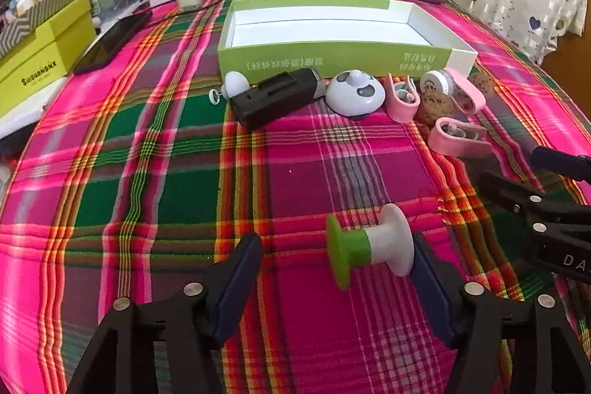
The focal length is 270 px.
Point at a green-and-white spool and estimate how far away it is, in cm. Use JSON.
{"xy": [367, 245], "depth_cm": 10.1}
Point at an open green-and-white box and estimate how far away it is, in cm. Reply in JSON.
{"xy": [333, 26], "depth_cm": 28.6}
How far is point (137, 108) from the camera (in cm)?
17.5
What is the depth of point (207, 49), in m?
0.237
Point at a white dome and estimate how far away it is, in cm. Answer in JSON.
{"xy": [354, 93], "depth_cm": 17.8}
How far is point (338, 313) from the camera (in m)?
0.106
